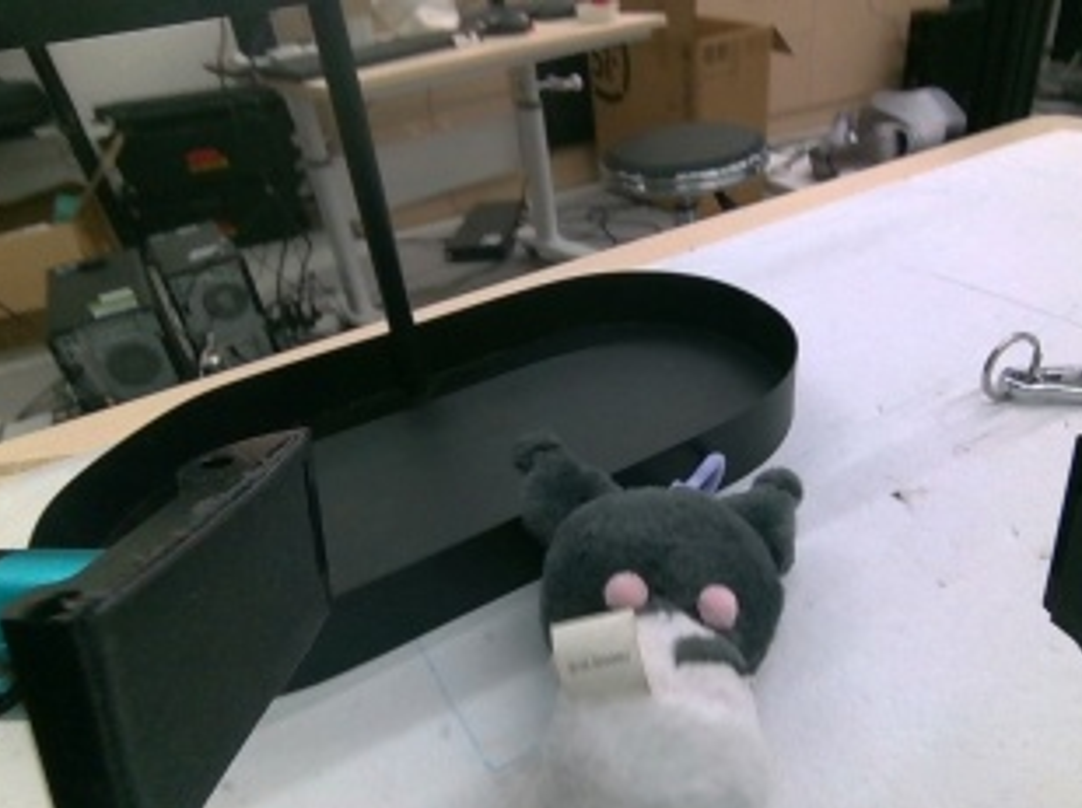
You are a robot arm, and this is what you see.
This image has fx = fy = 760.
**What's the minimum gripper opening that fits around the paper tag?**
0.016 m.

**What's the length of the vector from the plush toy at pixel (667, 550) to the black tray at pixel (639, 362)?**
0.193 m.

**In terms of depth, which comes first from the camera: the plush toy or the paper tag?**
The paper tag.

